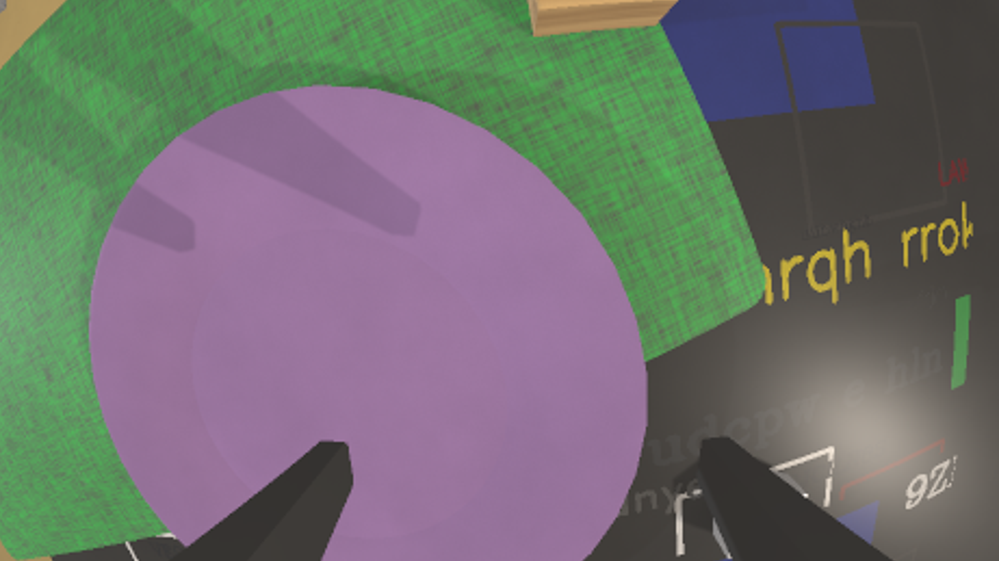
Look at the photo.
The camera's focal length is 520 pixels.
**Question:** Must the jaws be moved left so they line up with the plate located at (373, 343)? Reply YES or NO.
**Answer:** YES

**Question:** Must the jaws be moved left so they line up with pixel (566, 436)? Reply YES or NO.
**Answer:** NO

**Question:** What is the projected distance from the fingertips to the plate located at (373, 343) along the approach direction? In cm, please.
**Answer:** 7.5 centimetres more.

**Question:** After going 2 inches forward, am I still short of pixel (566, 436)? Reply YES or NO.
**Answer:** YES

